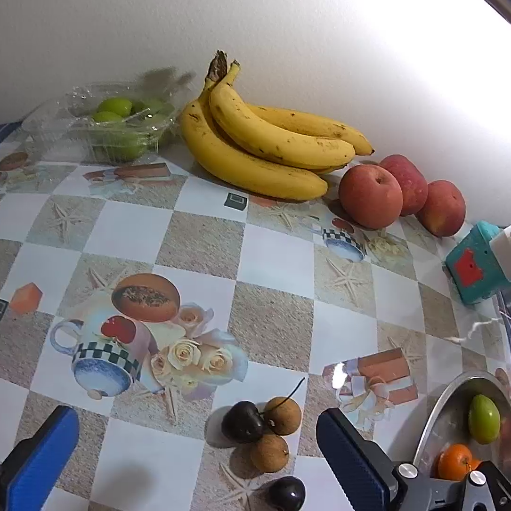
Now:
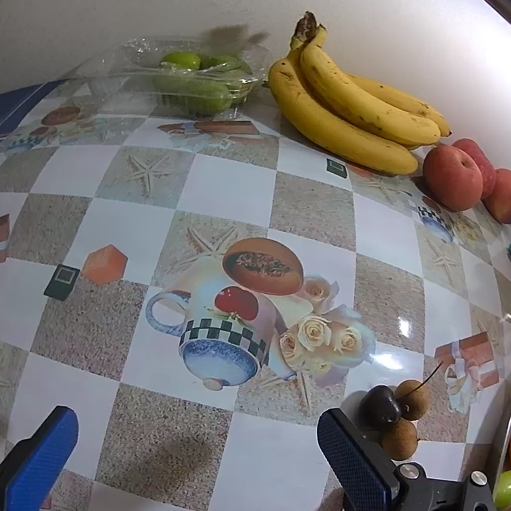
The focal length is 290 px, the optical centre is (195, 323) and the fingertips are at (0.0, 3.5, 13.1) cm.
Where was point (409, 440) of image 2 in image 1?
[272, 453]
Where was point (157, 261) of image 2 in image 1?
[62, 295]
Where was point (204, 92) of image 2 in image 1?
[119, 142]
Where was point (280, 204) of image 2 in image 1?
[170, 241]
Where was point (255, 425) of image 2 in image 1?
[127, 429]
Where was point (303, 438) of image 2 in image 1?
[169, 444]
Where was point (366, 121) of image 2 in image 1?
[266, 152]
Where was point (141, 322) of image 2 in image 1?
[47, 344]
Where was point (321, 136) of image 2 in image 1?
[223, 172]
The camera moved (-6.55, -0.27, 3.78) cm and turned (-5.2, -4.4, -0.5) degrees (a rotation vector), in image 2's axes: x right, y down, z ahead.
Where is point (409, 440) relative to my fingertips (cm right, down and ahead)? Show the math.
In image 1: (272, 453)
Lens distortion: too large to triangulate
Estimated depth ≈ 12.5 cm
Right of the camera ≈ 12.5 cm
Down from the camera ≈ 6.8 cm
Offset = (right, down, depth) − fingertips = (12.5, 6.8, 12.5) − (0.0, 3.5, 13.1) = (12.5, 3.3, -0.6) cm
Between the fingers? no
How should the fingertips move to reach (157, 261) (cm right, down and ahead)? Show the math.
In image 1: (62, 295)
Lens distortion: too large to triangulate
Estimated depth ≈ 18.3 cm
Right of the camera = (x − centre x) × depth / focal length = (157 − 195) × 18.3 / 290 = -2.4 cm
Down from the camera = (y − centre y) × depth / focal length = (261 − 323) × 18.3 / 290 = -3.9 cm
Offset = (right, down, depth) − fingertips = (-2.4, -3.9, 18.3) − (0.0, 3.5, 13.1) = (-2.4, -7.4, 5.2) cm
Between the fingers? no
